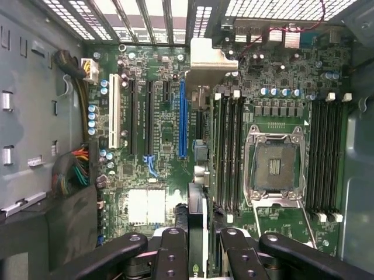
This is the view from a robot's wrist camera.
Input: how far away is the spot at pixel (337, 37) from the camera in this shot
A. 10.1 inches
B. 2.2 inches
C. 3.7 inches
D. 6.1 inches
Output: A
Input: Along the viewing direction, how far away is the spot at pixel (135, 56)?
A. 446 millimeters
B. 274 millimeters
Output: B
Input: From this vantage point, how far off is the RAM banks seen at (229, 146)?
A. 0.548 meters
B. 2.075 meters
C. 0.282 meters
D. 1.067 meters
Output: C
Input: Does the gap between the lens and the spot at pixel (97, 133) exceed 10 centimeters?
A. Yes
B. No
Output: A
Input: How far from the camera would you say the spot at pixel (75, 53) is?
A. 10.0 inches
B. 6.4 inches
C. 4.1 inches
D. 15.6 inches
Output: A
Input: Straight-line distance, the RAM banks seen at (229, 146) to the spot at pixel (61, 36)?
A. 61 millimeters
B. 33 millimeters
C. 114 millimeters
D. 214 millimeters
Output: D
